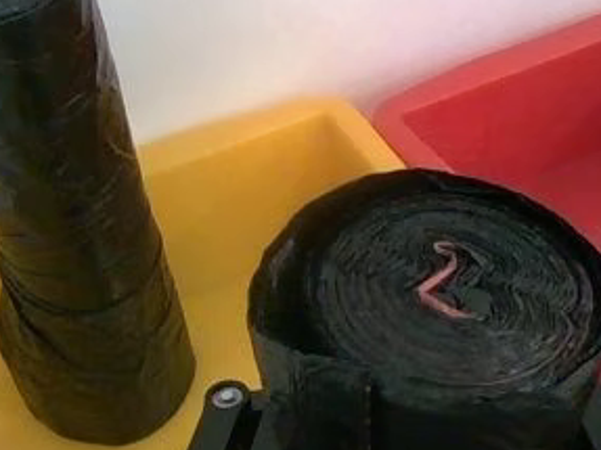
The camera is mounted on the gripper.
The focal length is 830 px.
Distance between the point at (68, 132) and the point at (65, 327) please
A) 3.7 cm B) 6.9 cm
B) 6.9 cm
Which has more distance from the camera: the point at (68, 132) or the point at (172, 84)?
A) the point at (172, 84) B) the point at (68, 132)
A) the point at (172, 84)
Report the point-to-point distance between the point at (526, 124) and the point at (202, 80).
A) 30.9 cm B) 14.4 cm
B) 14.4 cm
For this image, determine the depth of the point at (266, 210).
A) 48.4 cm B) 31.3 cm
B) 31.3 cm
